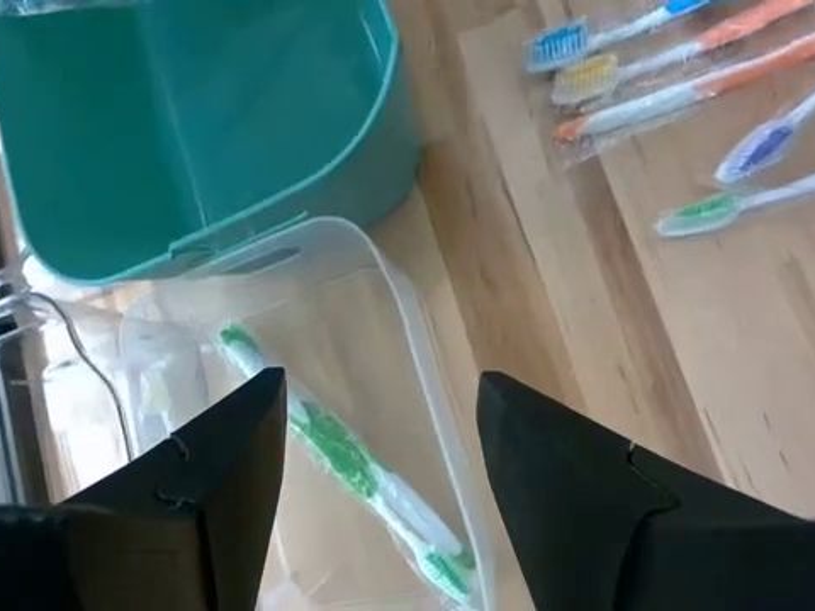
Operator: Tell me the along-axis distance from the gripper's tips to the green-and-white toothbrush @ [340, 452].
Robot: 6.5in.
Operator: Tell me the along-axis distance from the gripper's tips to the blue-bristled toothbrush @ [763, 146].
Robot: 6.4in.
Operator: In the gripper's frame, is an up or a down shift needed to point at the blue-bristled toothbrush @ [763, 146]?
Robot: Up.
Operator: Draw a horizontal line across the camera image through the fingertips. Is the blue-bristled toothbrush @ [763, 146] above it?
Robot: Yes.
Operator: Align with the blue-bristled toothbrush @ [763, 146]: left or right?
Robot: Right.
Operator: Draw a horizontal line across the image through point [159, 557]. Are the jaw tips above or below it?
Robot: Above.
